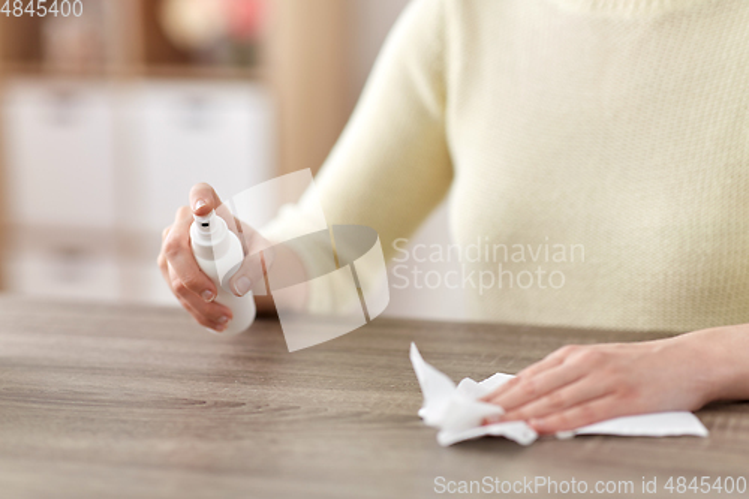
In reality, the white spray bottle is 0.04 meters wide.
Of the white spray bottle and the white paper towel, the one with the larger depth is the white spray bottle.
